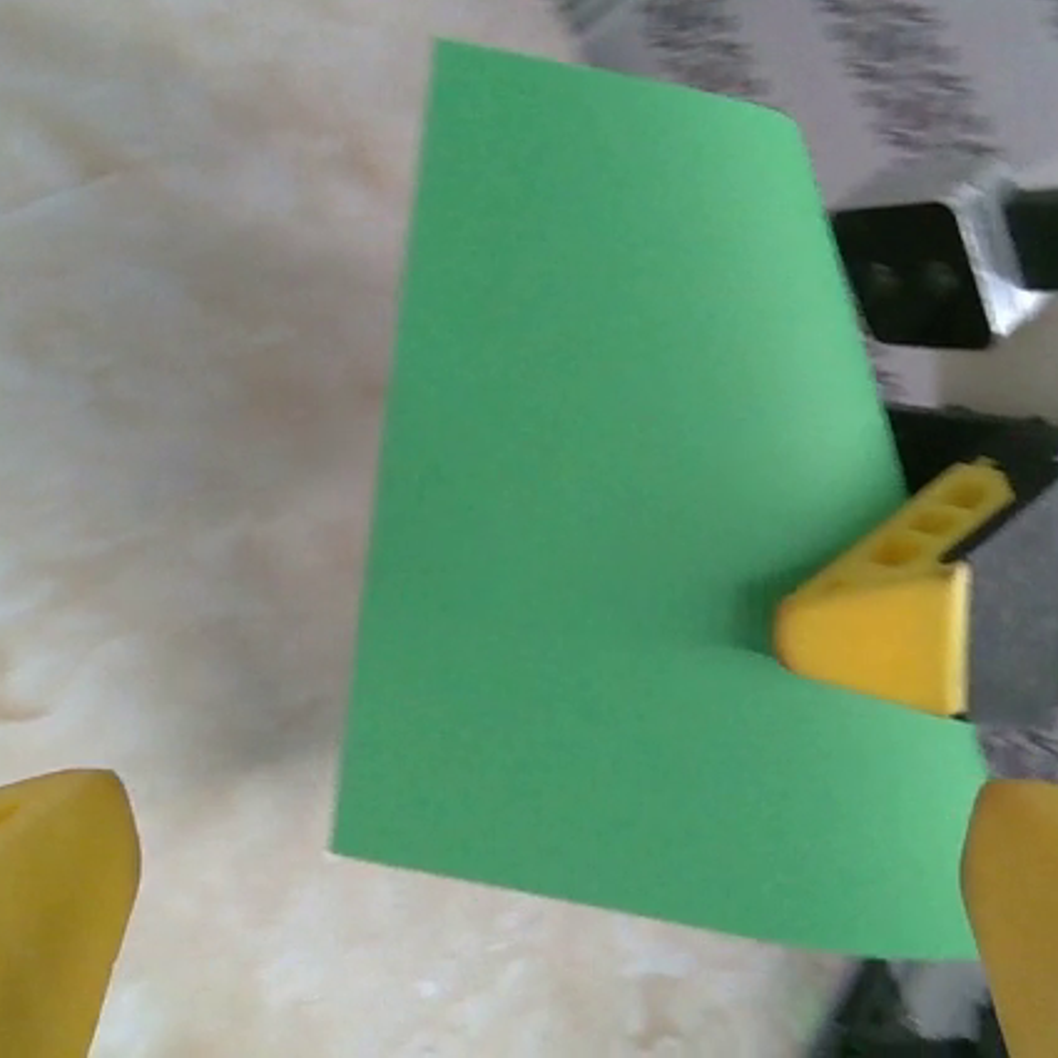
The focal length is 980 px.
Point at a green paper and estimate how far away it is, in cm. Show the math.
Position in the image: (638, 434)
Edges: (650, 913), (753, 106)
Apparent size = sqrt((753 - 650)^2 + (913 - 106)^2) = 814 px
Physical size: about 17.4 cm
Depth = focal length * physical size / apparent size = 980 * 17.4 / 814 = 20.9 cm
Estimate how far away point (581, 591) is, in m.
0.21
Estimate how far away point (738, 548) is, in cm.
20.9
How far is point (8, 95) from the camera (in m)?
0.33
